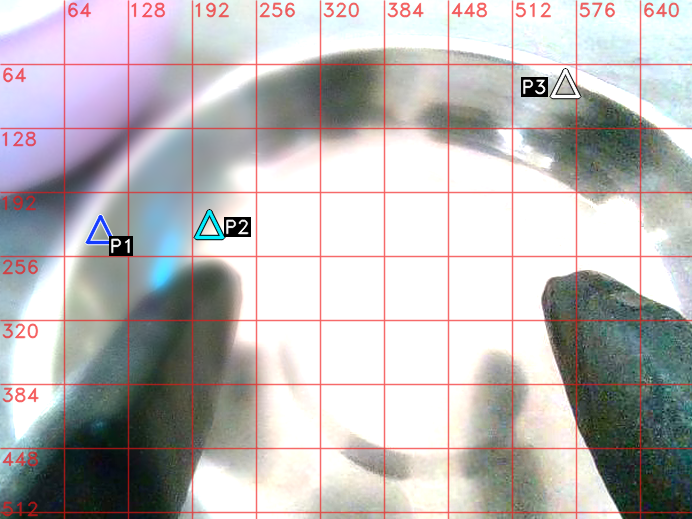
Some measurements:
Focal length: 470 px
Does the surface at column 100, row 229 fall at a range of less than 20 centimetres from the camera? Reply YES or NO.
YES

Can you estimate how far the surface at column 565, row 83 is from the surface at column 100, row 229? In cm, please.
Best guess: 12.6 centimetres.

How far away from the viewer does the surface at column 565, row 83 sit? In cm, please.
It's about 12.8 centimetres away.

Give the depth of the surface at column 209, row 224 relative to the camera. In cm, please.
13.4 centimetres or so.

